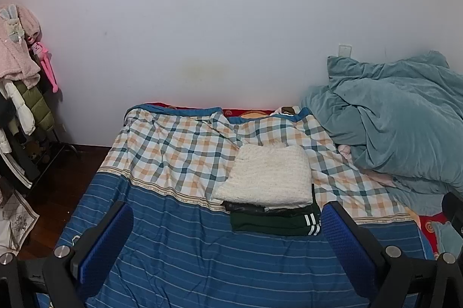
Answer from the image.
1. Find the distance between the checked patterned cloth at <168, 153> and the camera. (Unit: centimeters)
106.4cm
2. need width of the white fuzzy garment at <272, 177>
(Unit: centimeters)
27.5cm
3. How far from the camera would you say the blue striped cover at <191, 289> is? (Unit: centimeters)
58.1cm
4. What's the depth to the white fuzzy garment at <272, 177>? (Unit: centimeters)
73.3cm
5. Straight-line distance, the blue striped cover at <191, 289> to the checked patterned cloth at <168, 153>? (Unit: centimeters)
63.8cm
